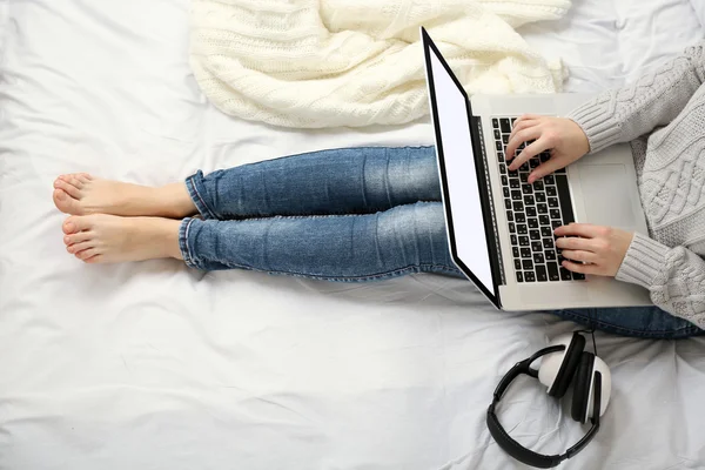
camera depth of the laptop:
1.5 m
real length of the laptop keyboard:
0.3 m
max dimension of the headphone ear cup near 582,388:
0.1 m
lens-to-blue jeans distance:
1.6 m
the blue jeans max extent:
0.9 m
